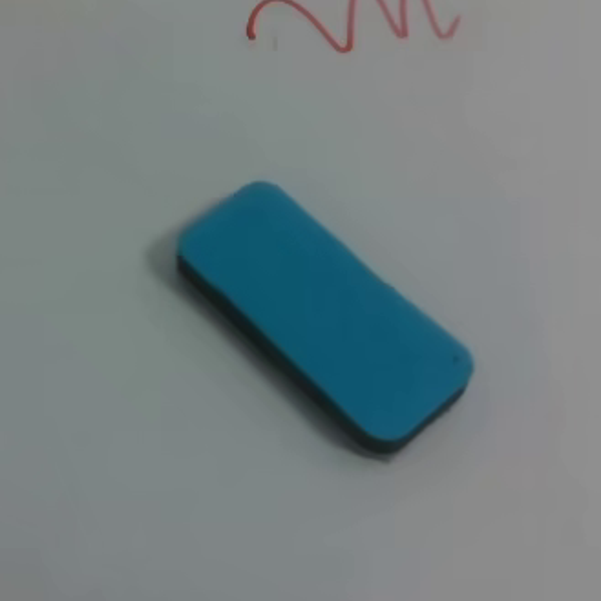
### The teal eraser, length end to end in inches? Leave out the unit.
4.3

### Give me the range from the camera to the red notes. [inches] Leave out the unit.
18.7

